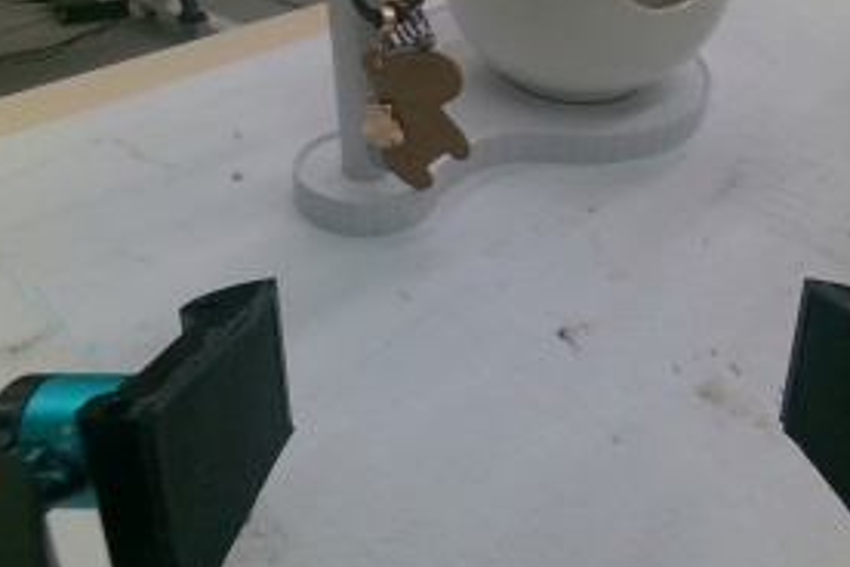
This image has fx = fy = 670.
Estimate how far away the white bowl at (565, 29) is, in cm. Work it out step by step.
Actual size ≈ 11.3 cm
Edge pixels: (457, 21), (716, 21)
Size in the image = 716 − 457 = 259 px
Depth = focal length × actual size / size in the image = 670 × 11.3 / 259 = 29.2 cm
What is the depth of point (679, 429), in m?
0.207
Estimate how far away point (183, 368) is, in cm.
7.5
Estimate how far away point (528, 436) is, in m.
0.201
